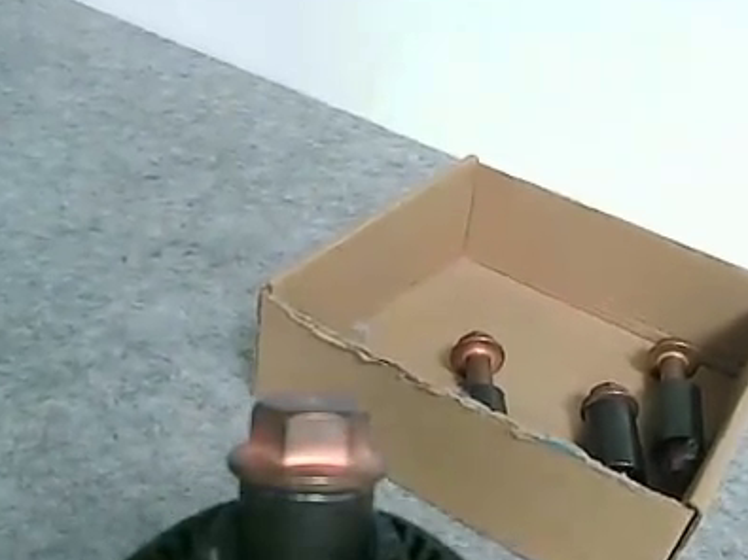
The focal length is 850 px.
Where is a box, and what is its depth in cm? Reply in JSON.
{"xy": [489, 252], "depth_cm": 40.1}
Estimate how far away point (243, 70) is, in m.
0.573
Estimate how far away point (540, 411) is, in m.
0.326
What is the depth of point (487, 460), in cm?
25.8
